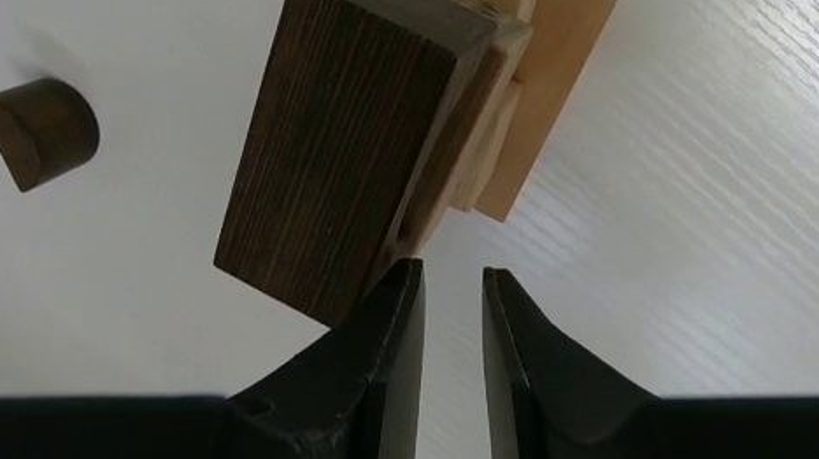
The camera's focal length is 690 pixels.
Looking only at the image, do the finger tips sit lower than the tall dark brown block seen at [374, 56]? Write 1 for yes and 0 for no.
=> 1.
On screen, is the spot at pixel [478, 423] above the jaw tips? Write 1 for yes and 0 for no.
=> 0.
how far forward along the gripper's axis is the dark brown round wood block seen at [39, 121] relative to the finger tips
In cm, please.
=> 9.0 cm from the fingertips.
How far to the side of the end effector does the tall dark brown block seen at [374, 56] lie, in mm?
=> 11 mm left or so.
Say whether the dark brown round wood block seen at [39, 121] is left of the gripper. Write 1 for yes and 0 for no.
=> 1
